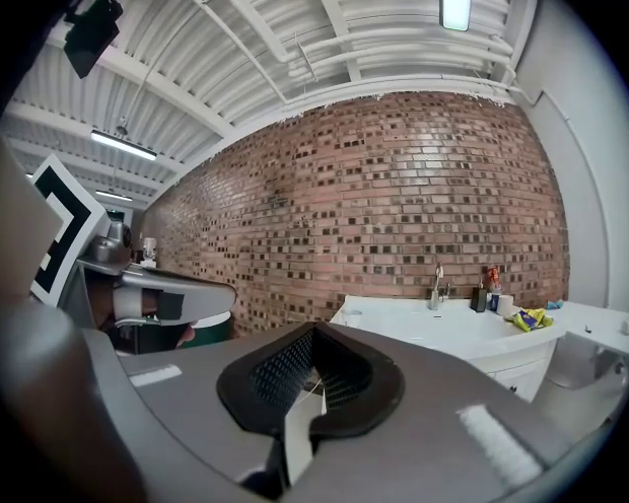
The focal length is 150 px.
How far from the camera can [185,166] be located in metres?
2.228

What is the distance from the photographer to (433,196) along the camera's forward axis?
76.4cm

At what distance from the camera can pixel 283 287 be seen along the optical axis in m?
1.115

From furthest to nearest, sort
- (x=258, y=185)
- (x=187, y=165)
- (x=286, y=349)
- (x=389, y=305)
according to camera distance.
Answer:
1. (x=187, y=165)
2. (x=258, y=185)
3. (x=389, y=305)
4. (x=286, y=349)

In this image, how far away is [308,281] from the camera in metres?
1.040

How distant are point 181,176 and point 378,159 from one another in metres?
3.465

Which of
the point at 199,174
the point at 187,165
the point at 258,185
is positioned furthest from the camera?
the point at 187,165

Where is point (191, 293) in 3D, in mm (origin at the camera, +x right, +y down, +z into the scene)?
(-90, 31, 92)

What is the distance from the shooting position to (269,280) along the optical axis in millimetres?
1170

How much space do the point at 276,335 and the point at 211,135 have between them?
3.144 metres

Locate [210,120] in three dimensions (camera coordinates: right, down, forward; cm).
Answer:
(-141.1, -177.4, 141.8)

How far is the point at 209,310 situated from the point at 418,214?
102.8 cm

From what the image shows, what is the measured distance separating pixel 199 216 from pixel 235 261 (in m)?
1.018

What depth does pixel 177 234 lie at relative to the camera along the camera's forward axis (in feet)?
6.501

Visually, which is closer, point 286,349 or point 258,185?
point 286,349

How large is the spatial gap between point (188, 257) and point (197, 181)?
1.171 meters

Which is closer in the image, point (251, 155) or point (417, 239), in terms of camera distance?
point (417, 239)

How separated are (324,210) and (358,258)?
0.403 metres

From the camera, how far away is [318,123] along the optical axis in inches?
44.18

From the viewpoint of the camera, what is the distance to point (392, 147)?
2.865 feet

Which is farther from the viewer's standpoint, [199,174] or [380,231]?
[199,174]

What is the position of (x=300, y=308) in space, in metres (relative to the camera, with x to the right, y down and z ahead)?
(-0.097, 0.411, 1.051)

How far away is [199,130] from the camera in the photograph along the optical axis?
1.694m
